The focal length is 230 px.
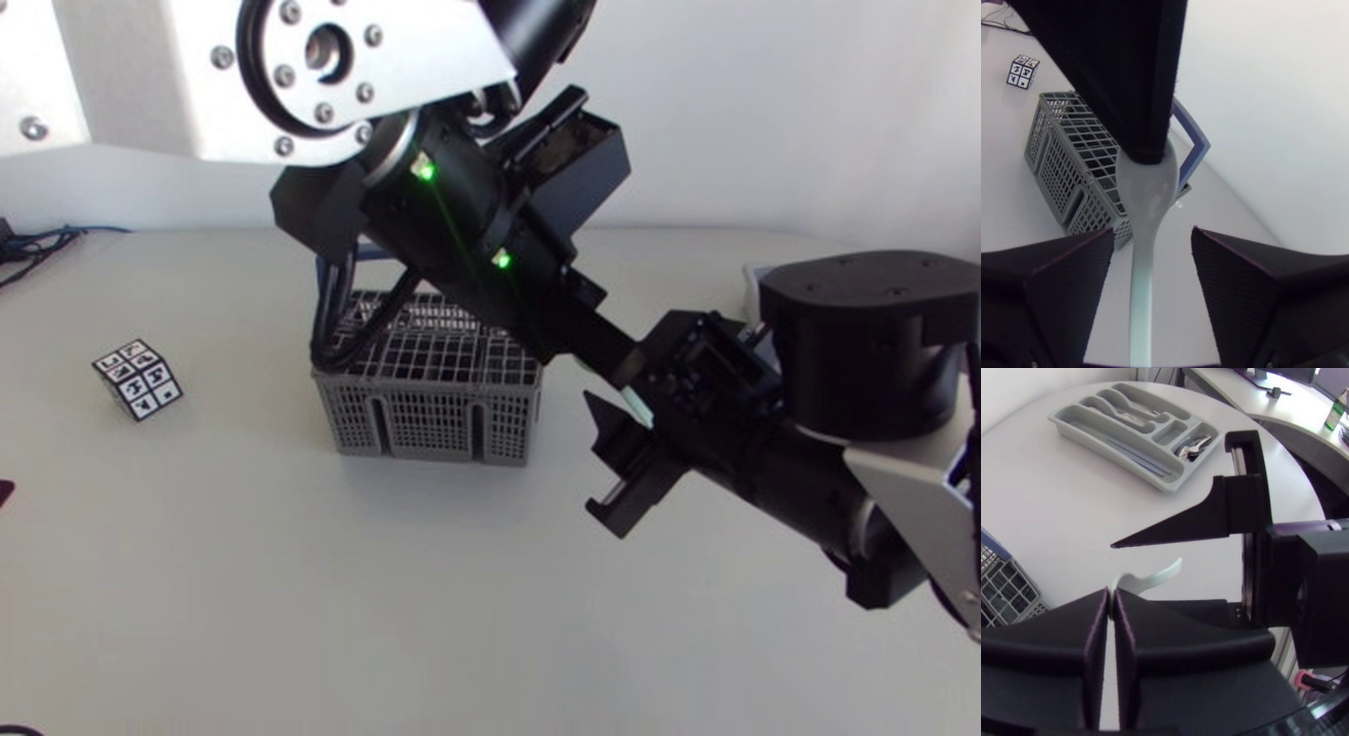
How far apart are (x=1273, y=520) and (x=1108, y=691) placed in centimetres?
46.0

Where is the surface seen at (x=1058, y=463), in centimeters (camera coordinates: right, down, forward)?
(-22.8, -19.5, 44.1)

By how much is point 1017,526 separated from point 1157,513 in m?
0.265

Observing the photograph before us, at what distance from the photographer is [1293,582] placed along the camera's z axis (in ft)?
0.334

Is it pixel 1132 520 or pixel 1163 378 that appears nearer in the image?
pixel 1132 520

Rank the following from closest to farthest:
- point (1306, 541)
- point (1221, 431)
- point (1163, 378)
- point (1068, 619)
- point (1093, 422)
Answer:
point (1068, 619), point (1306, 541), point (1093, 422), point (1221, 431), point (1163, 378)

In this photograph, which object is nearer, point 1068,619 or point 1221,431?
point 1068,619

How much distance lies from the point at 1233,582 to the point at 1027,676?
390mm

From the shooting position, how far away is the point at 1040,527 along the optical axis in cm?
37.0

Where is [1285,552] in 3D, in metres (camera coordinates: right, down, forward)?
(0.060, 0.001, 0.102)

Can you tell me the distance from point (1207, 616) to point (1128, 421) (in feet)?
1.774

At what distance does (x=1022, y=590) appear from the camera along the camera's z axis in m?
0.208

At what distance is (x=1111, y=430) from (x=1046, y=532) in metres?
0.293

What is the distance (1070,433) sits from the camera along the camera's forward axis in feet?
1.482

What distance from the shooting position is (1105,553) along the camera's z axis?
37.3cm

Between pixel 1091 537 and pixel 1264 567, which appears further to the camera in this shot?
pixel 1091 537

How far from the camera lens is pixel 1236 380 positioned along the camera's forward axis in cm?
89.3

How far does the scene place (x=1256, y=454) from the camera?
115 millimetres

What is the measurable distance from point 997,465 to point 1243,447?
54.2 centimetres

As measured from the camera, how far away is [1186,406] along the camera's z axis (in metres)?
0.643

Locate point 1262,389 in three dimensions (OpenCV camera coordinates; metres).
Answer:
(0.562, -0.791, 0.906)

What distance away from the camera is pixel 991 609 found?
190 millimetres

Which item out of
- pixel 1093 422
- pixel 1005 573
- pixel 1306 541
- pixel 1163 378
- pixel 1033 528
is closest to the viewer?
pixel 1306 541
